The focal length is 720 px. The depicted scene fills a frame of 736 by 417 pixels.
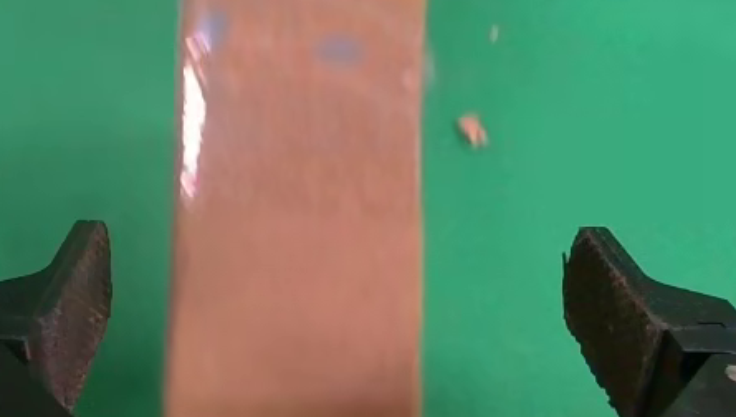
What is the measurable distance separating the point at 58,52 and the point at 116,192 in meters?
0.088

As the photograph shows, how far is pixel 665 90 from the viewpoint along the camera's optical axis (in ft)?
1.452

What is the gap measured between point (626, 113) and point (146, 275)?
0.292 metres

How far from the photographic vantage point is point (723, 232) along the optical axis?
1.429ft

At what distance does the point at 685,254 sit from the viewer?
43.1 cm

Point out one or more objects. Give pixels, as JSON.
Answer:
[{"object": "box", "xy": [303, 181]}]

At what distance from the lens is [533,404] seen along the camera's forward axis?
1.349 ft

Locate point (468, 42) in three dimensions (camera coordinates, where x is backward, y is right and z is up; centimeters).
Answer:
(-43.1, 5.8, 9.8)

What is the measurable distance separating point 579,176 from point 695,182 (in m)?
0.068

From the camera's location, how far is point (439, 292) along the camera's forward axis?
41.1 cm

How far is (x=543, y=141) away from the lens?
43.0cm

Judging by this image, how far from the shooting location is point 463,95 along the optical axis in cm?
42.7

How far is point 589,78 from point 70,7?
306mm

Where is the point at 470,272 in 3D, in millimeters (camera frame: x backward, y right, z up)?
(-415, 57, -36)

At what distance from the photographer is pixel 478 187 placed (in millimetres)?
421
